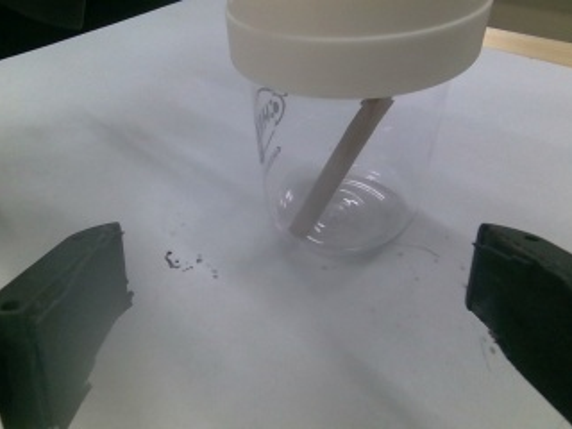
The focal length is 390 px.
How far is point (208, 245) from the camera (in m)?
0.19
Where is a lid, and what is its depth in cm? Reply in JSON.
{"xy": [317, 49], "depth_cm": 10.2}
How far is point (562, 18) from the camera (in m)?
1.16
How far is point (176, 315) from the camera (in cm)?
16.5
